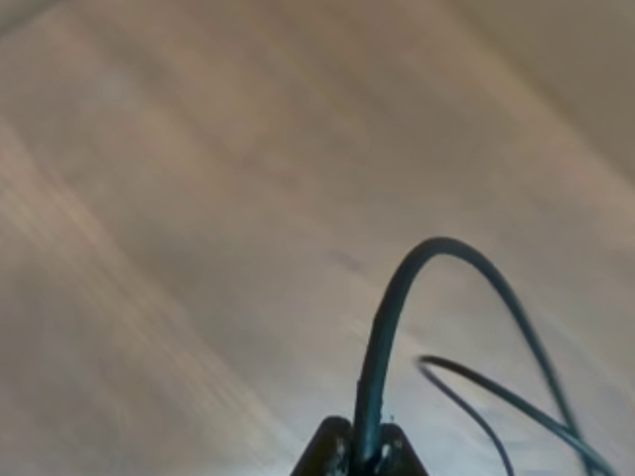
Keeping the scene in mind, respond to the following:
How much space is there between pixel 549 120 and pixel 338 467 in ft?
1.824

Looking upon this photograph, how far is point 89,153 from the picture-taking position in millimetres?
495

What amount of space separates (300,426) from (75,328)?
170mm

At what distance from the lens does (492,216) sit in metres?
0.532

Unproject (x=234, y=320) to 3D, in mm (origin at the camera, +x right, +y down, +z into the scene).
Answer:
(-59, 60, 472)

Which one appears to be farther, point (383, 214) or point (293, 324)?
point (383, 214)

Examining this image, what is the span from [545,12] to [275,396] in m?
0.385

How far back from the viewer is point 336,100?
21.37 inches

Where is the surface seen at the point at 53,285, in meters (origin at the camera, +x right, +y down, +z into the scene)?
(-0.183, 0.033, 0.462)

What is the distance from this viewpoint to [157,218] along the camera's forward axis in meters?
0.488

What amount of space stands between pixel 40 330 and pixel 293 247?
0.184m

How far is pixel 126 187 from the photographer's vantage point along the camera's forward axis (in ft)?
1.614

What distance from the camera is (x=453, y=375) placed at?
48.4cm

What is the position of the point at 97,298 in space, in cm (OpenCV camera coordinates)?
(-15.4, 4.3, 46.3)

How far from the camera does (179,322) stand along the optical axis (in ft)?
1.530

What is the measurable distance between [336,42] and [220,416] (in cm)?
32.8

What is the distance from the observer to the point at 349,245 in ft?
1.654

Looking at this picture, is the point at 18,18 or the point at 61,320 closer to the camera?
the point at 61,320

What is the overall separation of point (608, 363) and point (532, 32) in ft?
0.964

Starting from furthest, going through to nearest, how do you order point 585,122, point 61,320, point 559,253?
point 585,122 > point 559,253 > point 61,320

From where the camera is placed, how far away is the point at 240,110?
1.726 ft

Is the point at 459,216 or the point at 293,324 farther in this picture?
the point at 459,216

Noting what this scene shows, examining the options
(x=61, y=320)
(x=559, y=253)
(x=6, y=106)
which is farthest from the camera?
(x=559, y=253)
